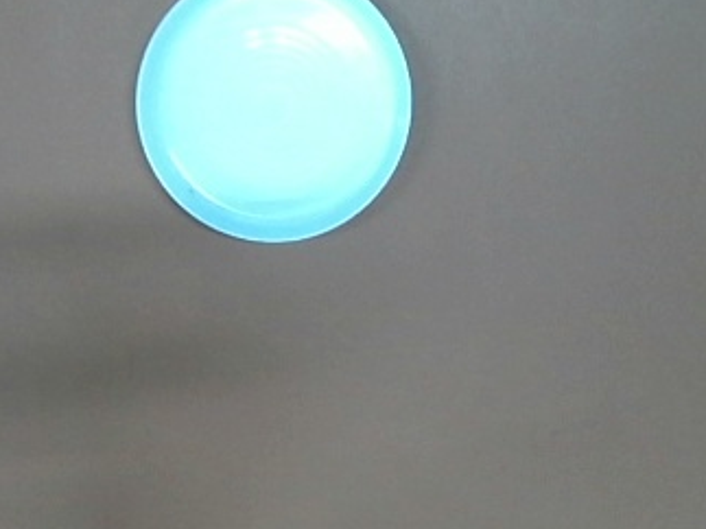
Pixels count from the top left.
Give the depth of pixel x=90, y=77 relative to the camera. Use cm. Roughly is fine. 56 cm
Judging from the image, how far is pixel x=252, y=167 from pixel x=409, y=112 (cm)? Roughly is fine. 11 cm
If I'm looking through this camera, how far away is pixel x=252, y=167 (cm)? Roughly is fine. 59 cm
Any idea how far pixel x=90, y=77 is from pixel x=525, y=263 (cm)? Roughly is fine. 33 cm
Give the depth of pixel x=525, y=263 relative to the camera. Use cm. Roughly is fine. 62 cm
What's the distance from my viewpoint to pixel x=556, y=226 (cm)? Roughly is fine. 62 cm
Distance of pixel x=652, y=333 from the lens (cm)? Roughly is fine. 64 cm
